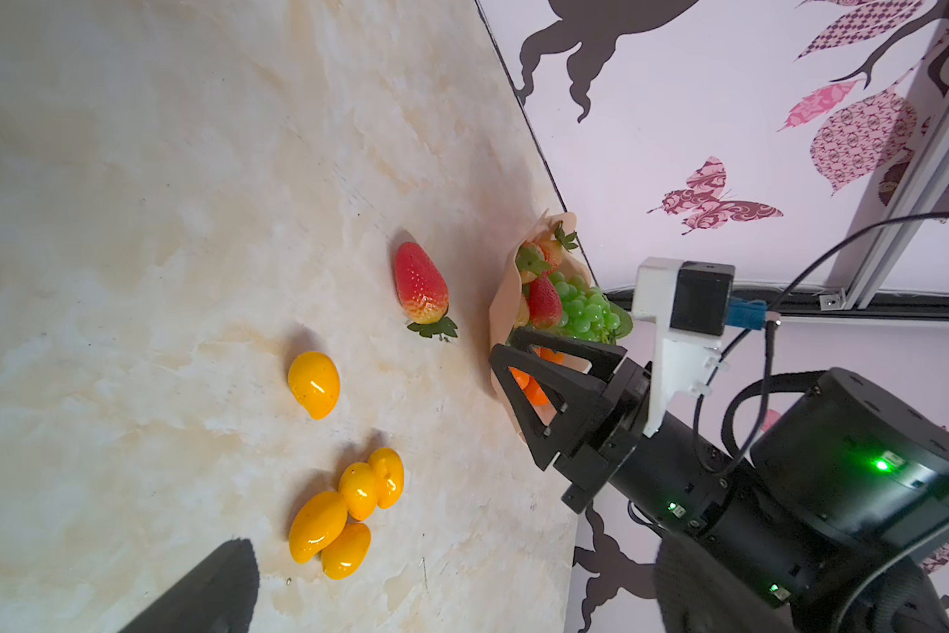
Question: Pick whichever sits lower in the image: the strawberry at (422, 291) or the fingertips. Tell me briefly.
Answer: The fingertips are lower in the image.

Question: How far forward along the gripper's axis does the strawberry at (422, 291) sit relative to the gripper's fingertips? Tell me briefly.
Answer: 8.7 in in the pointing direction.

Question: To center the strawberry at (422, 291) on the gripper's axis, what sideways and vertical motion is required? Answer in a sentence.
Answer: Move the gripper 0.7 in to the left and 1.2 in down.

